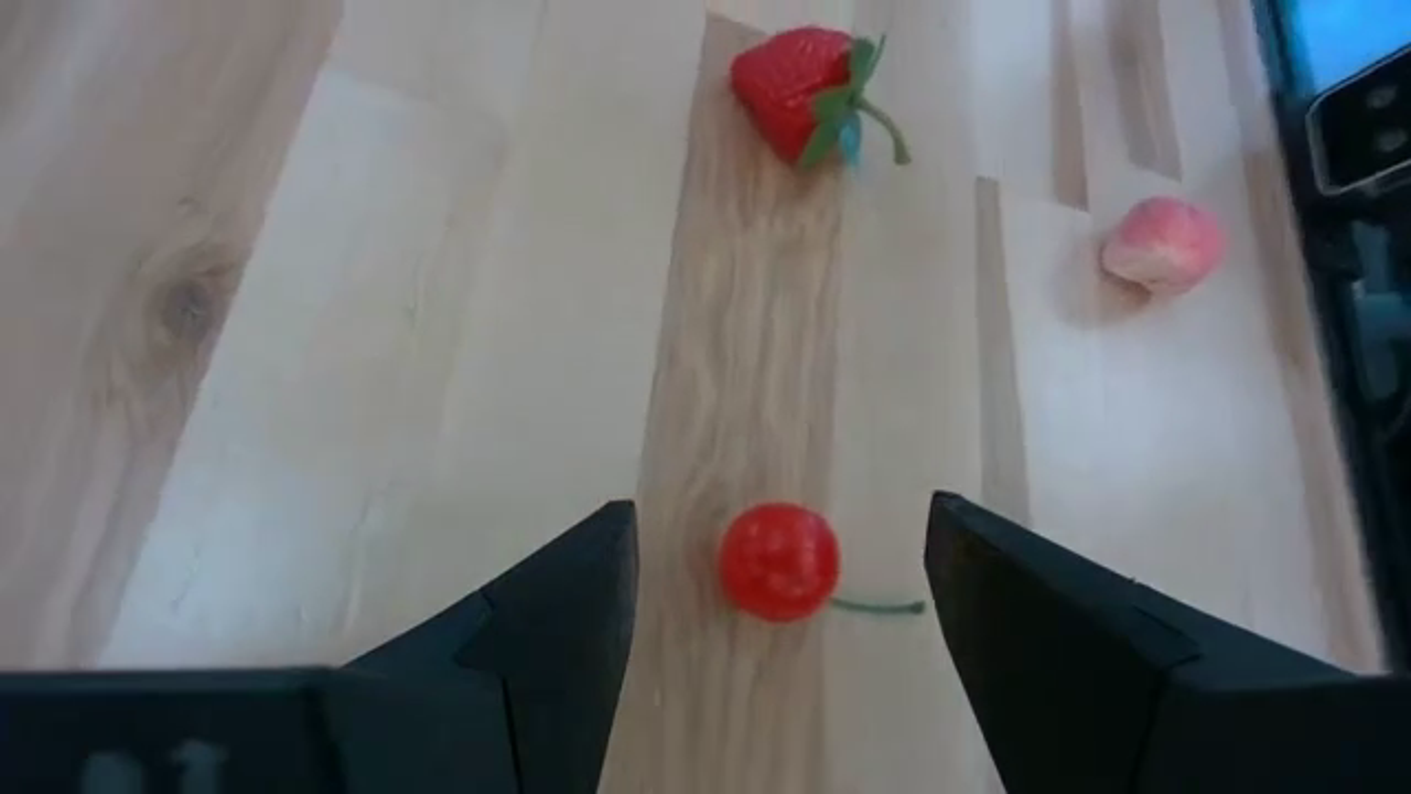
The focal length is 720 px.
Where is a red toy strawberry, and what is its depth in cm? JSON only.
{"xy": [801, 78], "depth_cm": 17.7}
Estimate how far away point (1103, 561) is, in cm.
19.2
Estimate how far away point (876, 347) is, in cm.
18.9
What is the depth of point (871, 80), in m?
0.22
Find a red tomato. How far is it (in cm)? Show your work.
Position in the image: (781, 541)
Edge pixels: (719, 562), (838, 562)
Span in the image = 838 - 719 = 119 px
Real span ~ 2.4 cm
Distance = focal length * real span / span in the image = 720 * 2.4 / 119 = 14.5 cm
